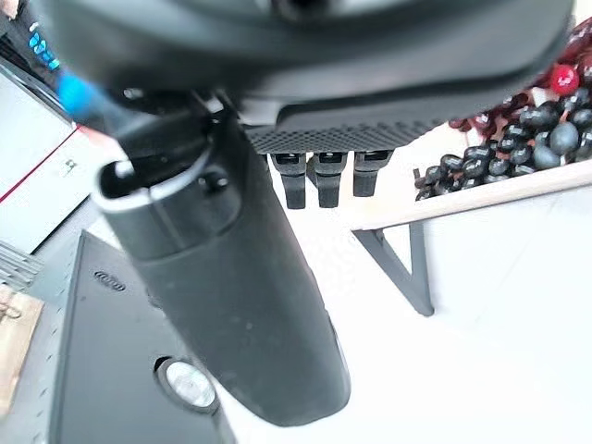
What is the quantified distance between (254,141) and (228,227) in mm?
32

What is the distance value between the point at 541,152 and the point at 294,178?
232 millimetres

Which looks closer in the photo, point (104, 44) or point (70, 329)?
point (104, 44)

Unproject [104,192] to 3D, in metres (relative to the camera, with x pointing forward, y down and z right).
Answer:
(0.054, -0.007, -0.037)

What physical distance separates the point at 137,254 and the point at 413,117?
0.067 m

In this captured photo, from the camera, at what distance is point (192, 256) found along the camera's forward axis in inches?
2.38

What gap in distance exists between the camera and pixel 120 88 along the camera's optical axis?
4.9cm

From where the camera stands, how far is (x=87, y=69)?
4.5 centimetres

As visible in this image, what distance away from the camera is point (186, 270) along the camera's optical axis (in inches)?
2.43

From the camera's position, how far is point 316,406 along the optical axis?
96mm

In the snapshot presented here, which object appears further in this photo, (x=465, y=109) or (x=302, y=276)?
(x=302, y=276)

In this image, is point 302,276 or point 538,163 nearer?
point 302,276

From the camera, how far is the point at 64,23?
40 millimetres

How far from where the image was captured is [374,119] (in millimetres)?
63

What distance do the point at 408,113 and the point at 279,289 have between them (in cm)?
5.1

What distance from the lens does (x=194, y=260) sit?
0.200 ft

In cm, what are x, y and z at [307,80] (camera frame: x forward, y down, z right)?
(4.9, -2.6, 0.2)

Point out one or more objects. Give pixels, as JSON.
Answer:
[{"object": "dark grapes", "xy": [518, 140]}]
